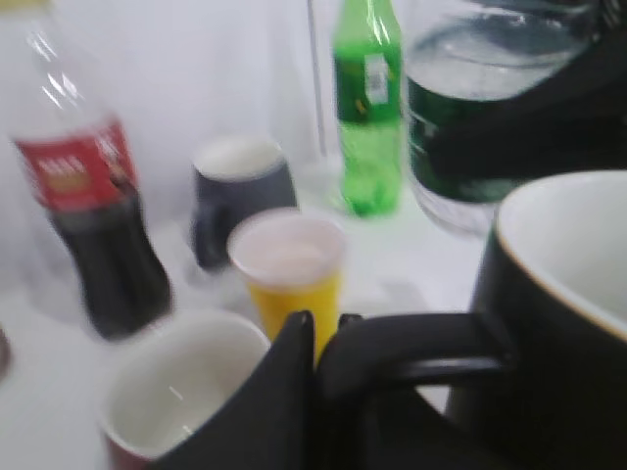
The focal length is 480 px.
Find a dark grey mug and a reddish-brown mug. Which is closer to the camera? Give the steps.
Dark grey mug: at (240, 191), depth ≈ 37.4 cm
Reddish-brown mug: at (175, 392), depth ≈ 24.7 cm
Comparison: 24.7 < 37.4
Closer to the camera: reddish-brown mug
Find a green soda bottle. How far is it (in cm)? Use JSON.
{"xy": [368, 109], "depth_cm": 40.6}
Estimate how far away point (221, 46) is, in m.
0.461
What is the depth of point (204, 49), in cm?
45.0
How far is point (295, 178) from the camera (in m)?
0.552
